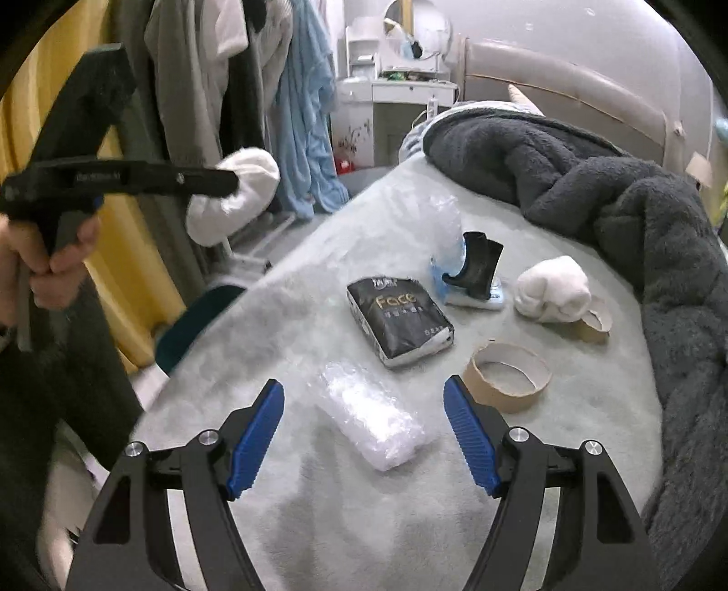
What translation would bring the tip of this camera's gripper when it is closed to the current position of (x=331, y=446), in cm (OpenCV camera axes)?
(-1.9, 4.0, 1.0)

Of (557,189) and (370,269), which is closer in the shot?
(370,269)

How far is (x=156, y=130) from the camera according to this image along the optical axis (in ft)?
1.648

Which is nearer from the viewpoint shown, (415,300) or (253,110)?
(415,300)

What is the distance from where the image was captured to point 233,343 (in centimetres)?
19.7

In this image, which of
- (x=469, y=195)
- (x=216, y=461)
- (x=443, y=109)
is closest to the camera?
(x=216, y=461)

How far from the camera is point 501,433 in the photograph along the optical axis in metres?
0.074

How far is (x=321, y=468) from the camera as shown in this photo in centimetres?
12.9

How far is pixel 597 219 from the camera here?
10.69 inches

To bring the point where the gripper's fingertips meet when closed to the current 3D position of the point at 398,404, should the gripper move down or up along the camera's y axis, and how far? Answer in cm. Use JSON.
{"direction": "down", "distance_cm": 2.1}

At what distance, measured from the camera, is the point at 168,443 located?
5.18 inches

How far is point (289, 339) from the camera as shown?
0.196 metres

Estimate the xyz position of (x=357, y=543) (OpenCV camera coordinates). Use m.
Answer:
(-0.003, 0.114, 0.099)

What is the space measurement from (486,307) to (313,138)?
1.253 metres

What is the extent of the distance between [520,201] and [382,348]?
0.351 metres

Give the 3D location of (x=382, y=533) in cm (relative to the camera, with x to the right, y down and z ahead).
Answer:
(0.9, 11.1, 10.3)

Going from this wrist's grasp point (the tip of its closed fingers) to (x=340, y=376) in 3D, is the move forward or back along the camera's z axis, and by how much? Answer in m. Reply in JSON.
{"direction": "forward", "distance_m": 0.032}

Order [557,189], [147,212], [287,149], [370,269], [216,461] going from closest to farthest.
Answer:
[216,461], [370,269], [557,189], [147,212], [287,149]

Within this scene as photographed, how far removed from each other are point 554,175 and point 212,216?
44.5 cm

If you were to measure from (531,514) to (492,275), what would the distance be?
20.4cm

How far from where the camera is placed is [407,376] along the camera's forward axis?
0.564 feet

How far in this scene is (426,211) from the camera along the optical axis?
0.686 ft

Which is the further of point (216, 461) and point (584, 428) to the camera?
point (584, 428)

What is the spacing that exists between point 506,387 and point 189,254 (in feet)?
3.155

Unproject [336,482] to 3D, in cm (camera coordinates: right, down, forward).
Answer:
(-1.4, 9.1, 12.4)

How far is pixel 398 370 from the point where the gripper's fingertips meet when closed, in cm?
5.1

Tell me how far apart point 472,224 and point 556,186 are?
0.504 feet
